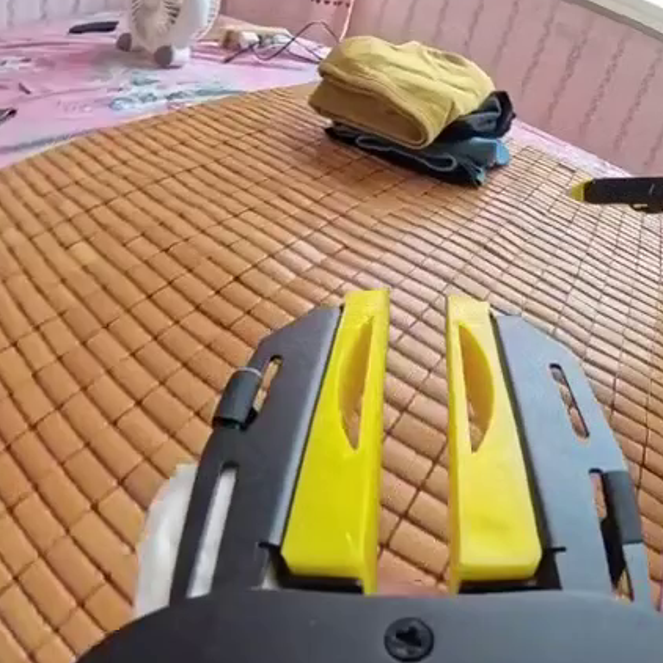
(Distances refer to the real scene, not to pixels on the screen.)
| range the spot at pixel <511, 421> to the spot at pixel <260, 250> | 33.6 centimetres. |
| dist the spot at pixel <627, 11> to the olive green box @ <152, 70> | Not in frame. |
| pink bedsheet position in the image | <60, 74> |
